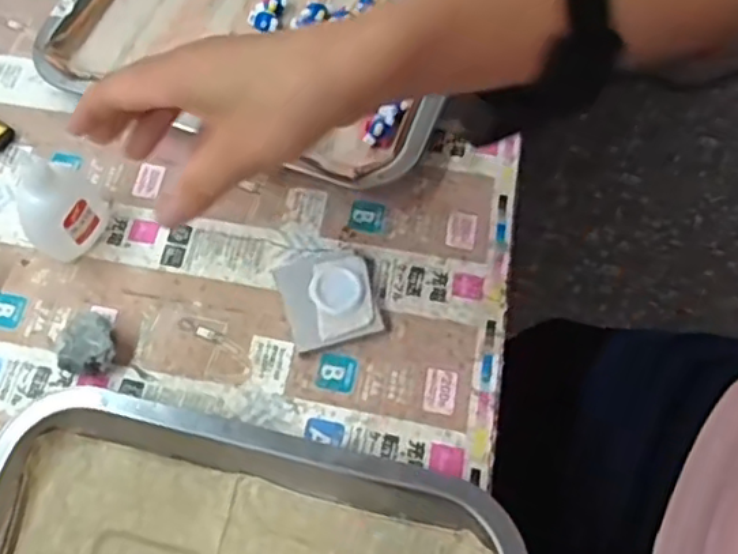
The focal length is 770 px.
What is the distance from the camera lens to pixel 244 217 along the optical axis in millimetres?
445

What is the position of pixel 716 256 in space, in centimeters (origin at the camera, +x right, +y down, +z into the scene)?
(51.3, -3.3, 118.9)

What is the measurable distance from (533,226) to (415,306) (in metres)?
0.825

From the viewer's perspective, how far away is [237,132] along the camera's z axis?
0.310 meters

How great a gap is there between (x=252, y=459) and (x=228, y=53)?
0.193m

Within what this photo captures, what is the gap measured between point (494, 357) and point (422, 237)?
79mm

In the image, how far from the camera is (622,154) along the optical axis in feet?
4.063

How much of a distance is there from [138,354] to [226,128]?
0.160 metres

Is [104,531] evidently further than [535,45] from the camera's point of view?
Yes

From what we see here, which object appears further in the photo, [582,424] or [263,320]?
[582,424]

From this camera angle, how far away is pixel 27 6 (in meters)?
0.503

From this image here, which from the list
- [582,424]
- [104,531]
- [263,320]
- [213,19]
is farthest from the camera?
[582,424]

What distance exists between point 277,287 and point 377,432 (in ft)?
0.315

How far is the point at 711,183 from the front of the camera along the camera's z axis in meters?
1.224

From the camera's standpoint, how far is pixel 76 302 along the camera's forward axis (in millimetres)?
423

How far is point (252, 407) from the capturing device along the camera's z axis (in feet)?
1.311

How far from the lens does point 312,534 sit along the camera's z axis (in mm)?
376

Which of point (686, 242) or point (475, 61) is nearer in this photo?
point (475, 61)

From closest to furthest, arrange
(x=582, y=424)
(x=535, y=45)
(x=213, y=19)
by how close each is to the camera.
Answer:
1. (x=535, y=45)
2. (x=213, y=19)
3. (x=582, y=424)

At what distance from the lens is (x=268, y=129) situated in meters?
0.308

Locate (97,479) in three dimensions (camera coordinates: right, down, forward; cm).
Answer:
(-13.6, 10.1, 38.1)

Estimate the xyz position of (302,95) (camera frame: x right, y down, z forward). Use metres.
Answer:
(-0.027, -0.073, 0.303)

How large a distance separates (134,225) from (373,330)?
0.155 m
